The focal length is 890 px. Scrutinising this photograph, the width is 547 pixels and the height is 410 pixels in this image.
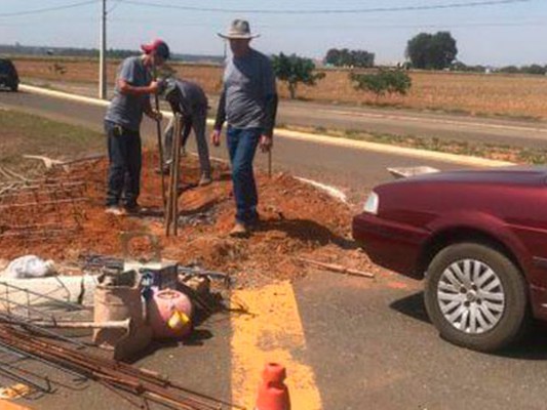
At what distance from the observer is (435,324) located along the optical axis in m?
5.52

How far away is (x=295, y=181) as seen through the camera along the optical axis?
10250 mm

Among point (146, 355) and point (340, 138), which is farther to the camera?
point (340, 138)

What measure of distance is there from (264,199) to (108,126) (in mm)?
1797

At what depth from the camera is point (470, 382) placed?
4.84 meters

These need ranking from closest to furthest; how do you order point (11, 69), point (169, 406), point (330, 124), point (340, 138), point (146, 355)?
point (169, 406)
point (146, 355)
point (340, 138)
point (330, 124)
point (11, 69)

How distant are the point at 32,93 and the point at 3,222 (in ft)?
107

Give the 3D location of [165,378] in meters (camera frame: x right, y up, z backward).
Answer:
(-0.55, -0.90, -4.57)

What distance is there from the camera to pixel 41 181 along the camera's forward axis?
8.92m

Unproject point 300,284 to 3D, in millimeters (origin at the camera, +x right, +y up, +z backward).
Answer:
(203, -606, -6766)

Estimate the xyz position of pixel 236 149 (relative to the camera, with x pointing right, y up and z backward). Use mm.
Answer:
(-324, 490, -7778)

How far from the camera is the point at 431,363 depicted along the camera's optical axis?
16.8 feet

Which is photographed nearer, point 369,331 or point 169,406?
point 169,406

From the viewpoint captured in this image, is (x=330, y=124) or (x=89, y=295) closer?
(x=89, y=295)

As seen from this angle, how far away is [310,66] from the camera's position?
2341 inches

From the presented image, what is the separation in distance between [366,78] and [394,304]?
2027 inches

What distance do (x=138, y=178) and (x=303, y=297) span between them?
2.91 meters

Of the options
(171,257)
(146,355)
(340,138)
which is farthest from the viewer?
(340,138)

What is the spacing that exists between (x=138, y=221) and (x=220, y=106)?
4.39 ft

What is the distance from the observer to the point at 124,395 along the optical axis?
4.49 metres

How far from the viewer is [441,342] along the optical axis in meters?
5.49

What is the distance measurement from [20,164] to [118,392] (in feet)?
28.2

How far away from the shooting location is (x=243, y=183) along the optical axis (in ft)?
25.1
